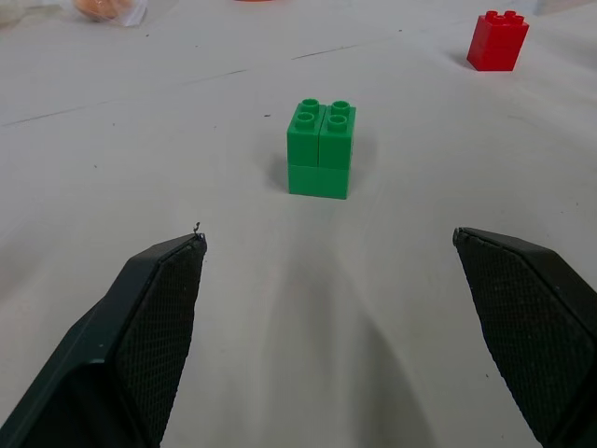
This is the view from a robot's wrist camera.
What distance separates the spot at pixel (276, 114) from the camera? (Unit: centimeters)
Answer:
26.4 centimeters
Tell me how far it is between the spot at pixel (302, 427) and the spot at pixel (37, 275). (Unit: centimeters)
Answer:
13.7 centimeters
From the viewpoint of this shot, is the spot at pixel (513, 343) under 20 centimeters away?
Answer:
yep
